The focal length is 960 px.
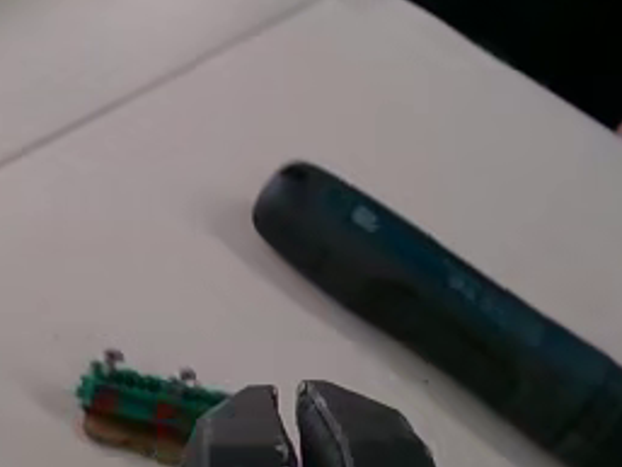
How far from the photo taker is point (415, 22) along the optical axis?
26.62 inches

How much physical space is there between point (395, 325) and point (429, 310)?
0.049 feet

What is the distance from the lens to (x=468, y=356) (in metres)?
0.343

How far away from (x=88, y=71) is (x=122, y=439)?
0.200m

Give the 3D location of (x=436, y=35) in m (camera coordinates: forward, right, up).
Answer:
(0.681, 0.084, 0.134)

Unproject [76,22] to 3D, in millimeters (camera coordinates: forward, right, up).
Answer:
(437, -107, 96)

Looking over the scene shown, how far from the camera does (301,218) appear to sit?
35.3 cm

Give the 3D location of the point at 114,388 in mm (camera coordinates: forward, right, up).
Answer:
(260, -55, -43)

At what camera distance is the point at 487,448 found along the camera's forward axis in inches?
13.25

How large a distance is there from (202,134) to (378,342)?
0.122 m

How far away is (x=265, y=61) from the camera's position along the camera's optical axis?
1.603 feet

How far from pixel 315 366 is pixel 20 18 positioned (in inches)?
8.33

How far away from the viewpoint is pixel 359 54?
553mm

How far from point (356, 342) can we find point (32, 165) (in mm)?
135

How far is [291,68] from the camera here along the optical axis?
496 mm

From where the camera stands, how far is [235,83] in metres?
0.459

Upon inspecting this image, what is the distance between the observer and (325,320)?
35.0 cm

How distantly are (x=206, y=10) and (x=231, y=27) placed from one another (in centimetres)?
1.6
